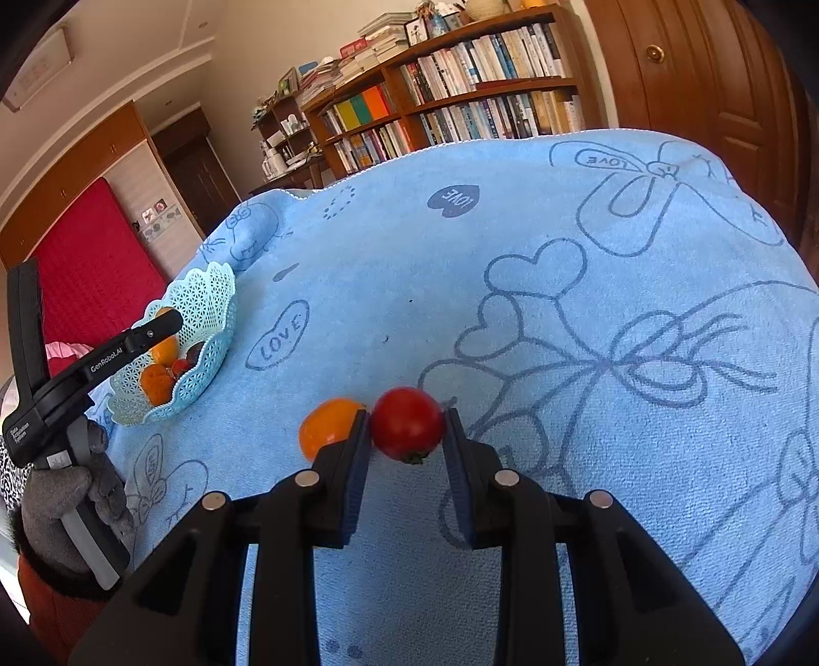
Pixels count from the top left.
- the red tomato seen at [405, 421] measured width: 2.8 centimetres
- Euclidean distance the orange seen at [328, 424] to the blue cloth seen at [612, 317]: 16.8 centimetres
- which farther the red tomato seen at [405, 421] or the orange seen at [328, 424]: The orange
